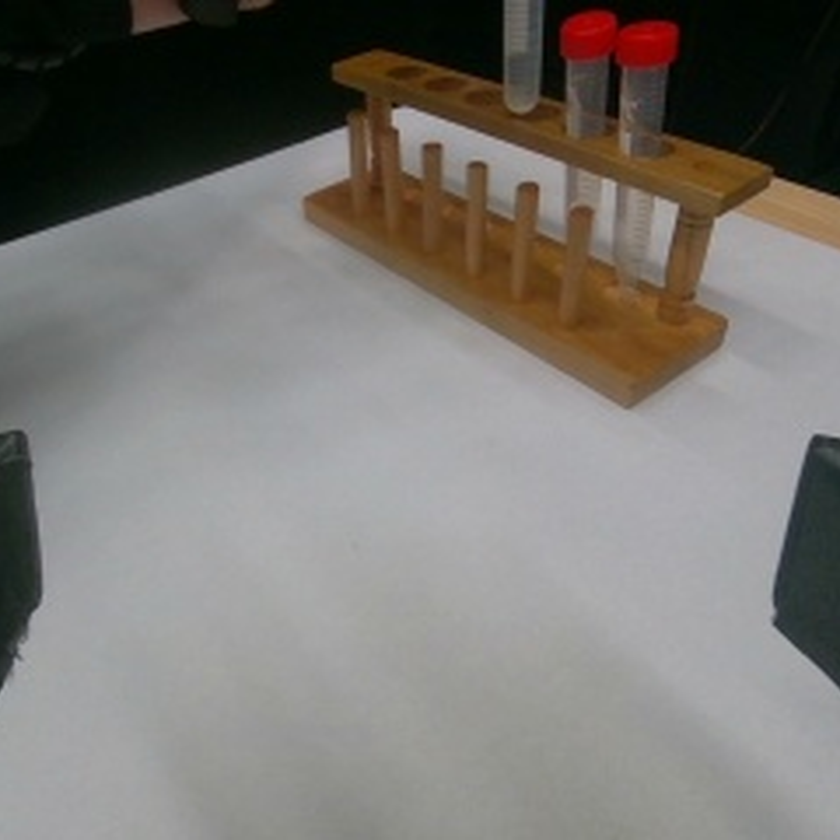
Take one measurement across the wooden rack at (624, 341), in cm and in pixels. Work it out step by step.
True size: about 10.7 cm
Edges: (490, 328), (558, 103)
Apparent size = sqrt((558 - 490)^2 + (328 - 103)^2) = 235 px
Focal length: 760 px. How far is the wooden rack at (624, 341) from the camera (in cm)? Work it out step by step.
Distance from the camera = focal length * true size / apparent size = 760 * 10.7 / 235 = 34.6 cm
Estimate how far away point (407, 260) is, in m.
0.401
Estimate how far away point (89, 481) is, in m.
0.316
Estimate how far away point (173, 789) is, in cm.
21.8
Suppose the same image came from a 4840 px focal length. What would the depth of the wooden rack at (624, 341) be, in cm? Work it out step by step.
Distance from the camera = focal length * true size / apparent size = 4840 * 10.7 / 235 = 220.4 cm
